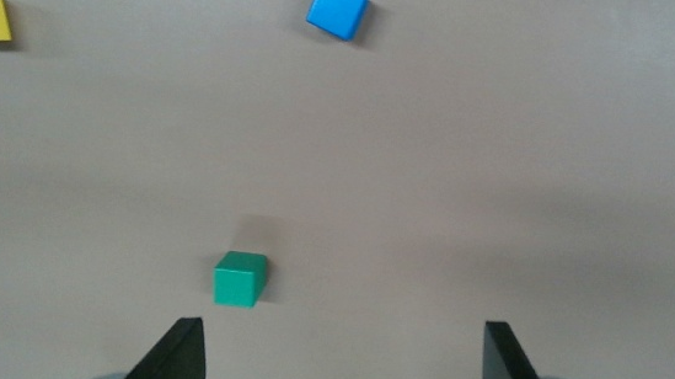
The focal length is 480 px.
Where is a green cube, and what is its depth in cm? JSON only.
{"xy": [239, 275], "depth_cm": 56.9}
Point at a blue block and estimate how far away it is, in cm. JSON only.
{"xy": [337, 9], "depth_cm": 49.2}
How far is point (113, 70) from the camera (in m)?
0.567
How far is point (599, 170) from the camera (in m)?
0.568
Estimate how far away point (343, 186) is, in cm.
58.7
